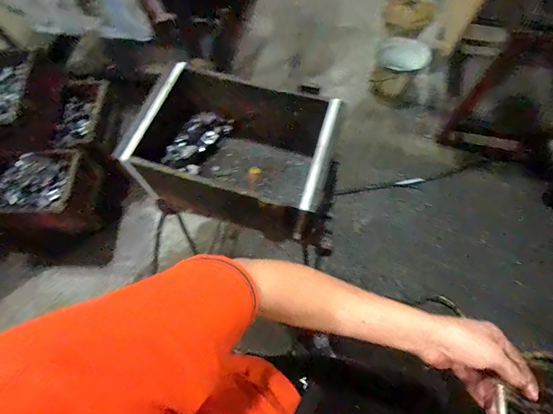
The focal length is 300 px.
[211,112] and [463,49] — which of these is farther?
[463,49]

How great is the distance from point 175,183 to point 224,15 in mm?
732

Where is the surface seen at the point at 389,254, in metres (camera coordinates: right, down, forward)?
(0.517, 0.217, 1.385)

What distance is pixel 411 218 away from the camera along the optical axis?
139.7cm

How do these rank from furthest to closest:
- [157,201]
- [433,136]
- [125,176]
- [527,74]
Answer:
1. [433,136]
2. [527,74]
3. [157,201]
4. [125,176]

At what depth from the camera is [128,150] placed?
0.51 meters

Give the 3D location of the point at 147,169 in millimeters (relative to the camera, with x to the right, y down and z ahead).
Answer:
(-235, -68, 551)

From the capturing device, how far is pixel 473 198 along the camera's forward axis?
132.1 centimetres

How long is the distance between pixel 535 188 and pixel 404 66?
0.79 m

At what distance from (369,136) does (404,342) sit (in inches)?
54.14

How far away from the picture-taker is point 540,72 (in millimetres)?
1233

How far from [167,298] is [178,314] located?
19mm

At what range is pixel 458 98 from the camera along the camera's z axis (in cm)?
149.5

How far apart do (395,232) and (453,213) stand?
0.26m

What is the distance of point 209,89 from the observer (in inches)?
25.44

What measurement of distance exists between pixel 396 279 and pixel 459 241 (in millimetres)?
317

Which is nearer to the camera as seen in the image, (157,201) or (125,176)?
(125,176)

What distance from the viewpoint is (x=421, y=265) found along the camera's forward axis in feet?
4.41

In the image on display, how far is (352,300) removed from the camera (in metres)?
0.33

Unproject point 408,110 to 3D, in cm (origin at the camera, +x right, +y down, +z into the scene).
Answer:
(68.0, -49.8, 155.2)

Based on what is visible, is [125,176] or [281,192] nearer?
[125,176]

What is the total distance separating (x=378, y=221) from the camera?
1424 mm

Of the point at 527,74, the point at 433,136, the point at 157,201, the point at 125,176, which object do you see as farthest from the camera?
the point at 433,136
